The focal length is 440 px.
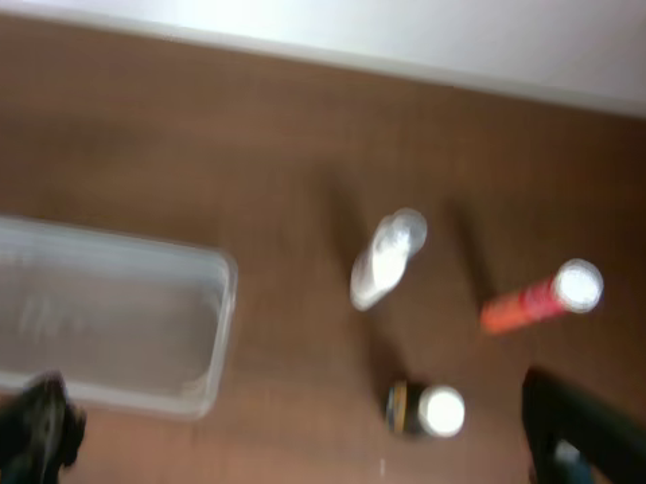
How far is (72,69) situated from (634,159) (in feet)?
2.382

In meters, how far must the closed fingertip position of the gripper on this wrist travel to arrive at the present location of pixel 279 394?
0.359

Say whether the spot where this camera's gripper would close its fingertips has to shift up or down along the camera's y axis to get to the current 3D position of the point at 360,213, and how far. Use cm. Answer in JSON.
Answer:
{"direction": "up", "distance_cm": 6.8}

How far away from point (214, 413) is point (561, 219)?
0.452 m

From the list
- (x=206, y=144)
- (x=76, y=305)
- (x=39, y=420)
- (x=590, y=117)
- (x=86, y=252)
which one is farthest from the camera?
(x=590, y=117)

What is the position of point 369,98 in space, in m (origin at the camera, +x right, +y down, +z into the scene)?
(0.059, -0.185, 0.570)

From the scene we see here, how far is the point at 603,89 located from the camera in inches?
23.69

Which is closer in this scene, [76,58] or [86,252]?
[86,252]

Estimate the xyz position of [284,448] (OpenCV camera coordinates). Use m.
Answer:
(-0.037, 0.198, 0.417)

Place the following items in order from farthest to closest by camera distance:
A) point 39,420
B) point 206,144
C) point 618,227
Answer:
point 618,227 > point 206,144 > point 39,420

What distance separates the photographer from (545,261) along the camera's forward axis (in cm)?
52.5

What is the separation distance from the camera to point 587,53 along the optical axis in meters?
0.549

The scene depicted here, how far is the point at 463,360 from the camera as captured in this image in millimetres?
471

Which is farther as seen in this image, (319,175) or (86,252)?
(319,175)

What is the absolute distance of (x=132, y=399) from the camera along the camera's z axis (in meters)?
0.409

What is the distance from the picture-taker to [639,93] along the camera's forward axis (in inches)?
23.67

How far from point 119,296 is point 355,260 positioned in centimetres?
25.8

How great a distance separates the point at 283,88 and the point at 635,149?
459mm

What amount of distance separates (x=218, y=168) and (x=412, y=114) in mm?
256

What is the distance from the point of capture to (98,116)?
19.97 inches

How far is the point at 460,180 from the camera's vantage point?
0.546m

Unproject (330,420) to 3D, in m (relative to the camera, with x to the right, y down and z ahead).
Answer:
(0.006, 0.175, 0.431)

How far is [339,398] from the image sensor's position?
440 mm

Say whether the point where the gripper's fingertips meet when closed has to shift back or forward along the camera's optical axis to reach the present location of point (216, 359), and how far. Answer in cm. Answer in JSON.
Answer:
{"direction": "forward", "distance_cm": 33.5}

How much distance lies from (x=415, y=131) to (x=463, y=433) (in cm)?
35.0

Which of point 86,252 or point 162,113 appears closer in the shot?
point 86,252

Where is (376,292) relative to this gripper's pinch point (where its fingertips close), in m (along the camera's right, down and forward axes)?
(0.059, 0.013, 0.324)
